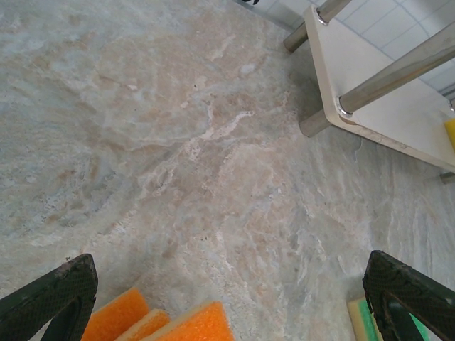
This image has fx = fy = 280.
Input: Report the orange sponge at pixel (112, 320)'s offset above or below the gripper's aim line in the gripper's own frame. Answer in millimetres.
Output: down: 91
Input: sideways offset the orange sponge at pixel (112, 320) vs gripper
Answer in millimetres.
Output: left: 74
Input: Is the metal leg at pixel (313, 124) right of the gripper or left of it?
Output: right
Input: tcp to the metal leg at pixel (313, 124) along the approach axis, how far
Answer in millimetres. Digits only.
Output: 293
Input: Give the depth of the orange sponge at pixel (112, 320) relative to the camera. Answer in millimetres. Digits only.
Output: 175
